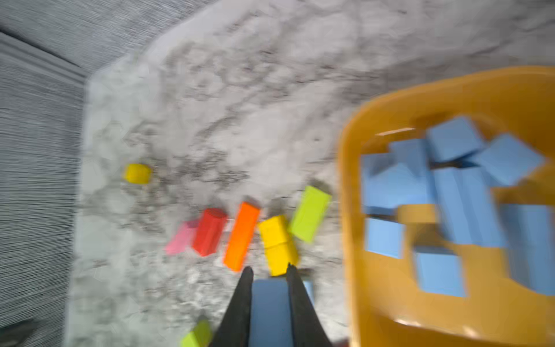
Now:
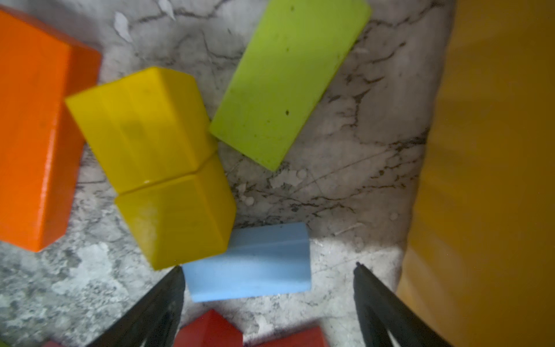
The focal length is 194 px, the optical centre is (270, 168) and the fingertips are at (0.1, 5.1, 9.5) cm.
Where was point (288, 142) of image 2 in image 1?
[313, 233]
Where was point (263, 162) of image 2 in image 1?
[304, 240]
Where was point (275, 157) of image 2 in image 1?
[308, 238]
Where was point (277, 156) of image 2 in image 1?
[308, 238]
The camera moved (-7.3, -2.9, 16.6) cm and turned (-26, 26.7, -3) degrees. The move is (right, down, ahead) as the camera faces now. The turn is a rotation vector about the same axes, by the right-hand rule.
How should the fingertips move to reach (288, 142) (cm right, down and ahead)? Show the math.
Match in image 1: (313, 233)
Lens distortion: small
Without the rotation = (313, 233) rotated by (26, -26.7, 3) degrees = (218, 141)
Shift in x = 218 - 288 = -70 px
Pixels from centre = 218 - 270 = -52 px
Depth = (focal length * move right - pixels from centre * move ahead) / shift = (194 * (-7.3) - (-52) * 16.6) / (-70) = (-1416.2 - (-863.2)) / (-70) = -553 / (-70) = 7.9 cm
Right of the camera = (x - centre x) * depth / focal length = (288 - 270) * 7.9 / 194 = 0.7 cm
Down from the camera = (y - centre y) * depth / focal length = (142 - 168) * 7.9 / 194 = -1.1 cm
From the fingertips = (right, down, depth) - fingertips = (0.7, -1.1, 7.9) - (0.1, 5.1, 9.5) = (0.6, -6.2, -1.6) cm
Between the fingers? no
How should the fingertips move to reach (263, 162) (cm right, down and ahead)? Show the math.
Match in image 1: (304, 240)
Lens distortion: small
Without the rotation = (304, 240) rotated by (26, -26.7, 3) degrees = (209, 147)
Shift in x = 209 - 263 = -54 px
Pixels from centre = 209 - 270 = -61 px
Depth = (focal length * move right - pixels from centre * move ahead) / shift = (194 * (-7.3) - (-61) * 16.6) / (-54) = (-1416.2 - (-1012.6)) / (-54) = -403.6 / (-54) = 7.5 cm
Right of the camera = (x - centre x) * depth / focal length = (263 - 270) * 7.5 / 194 = -0.3 cm
Down from the camera = (y - centre y) * depth / focal length = (162 - 168) * 7.5 / 194 = -0.2 cm
From the fingertips = (right, down, depth) - fingertips = (-0.3, -0.2, 7.5) - (0.1, 5.1, 9.5) = (-0.4, -5.3, -2.0) cm
Between the fingers? no
